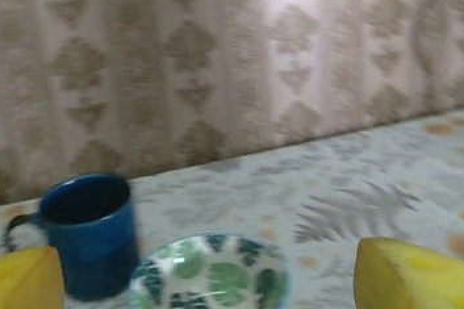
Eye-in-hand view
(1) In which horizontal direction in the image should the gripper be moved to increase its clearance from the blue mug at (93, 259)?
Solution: right
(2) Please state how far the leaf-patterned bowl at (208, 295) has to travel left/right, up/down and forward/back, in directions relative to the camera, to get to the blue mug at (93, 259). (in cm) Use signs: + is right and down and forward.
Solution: -9.9, -2.9, 0.3
